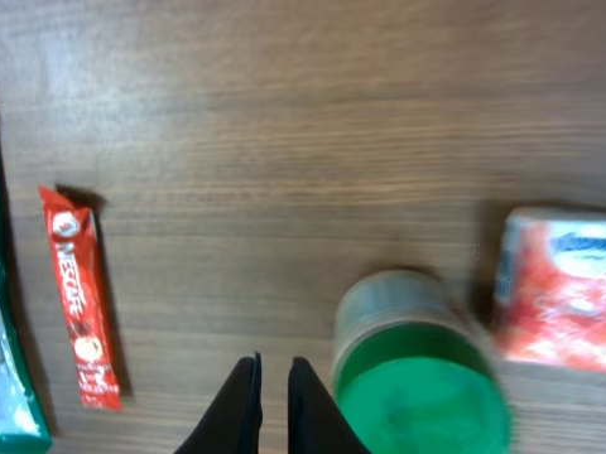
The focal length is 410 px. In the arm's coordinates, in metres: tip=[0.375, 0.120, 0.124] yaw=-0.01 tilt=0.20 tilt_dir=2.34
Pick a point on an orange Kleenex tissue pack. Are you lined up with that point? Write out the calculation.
Orange Kleenex tissue pack: pixel (582, 257)
Spot straight below the gripper: (310, 222)
Gap right in the image ~ 0.121 m
Gap up in the image ~ -0.003 m
Image right, in the arm's axes = (cos(yaw), sin(yaw)) = (cos(-0.01), sin(-0.01)) = (1.000, -0.010)
Image up, in the arm's axes = (-sin(yaw), cos(yaw)) = (0.010, 1.000)
Move = gap right * image right + gap up * image up = 0.121 * (1.000, -0.010) + (-0.003) * (0.010, 1.000) = (0.121, -0.004) m
Goal = tip + move = (0.375, 0.120) + (0.121, -0.004) = (0.496, 0.116) m
Length of the move = sqrt(0.121**2 + (-0.004)**2) = 0.121 m
Lined up (within 0.02 m)? 0.121 >= 0.02, so no
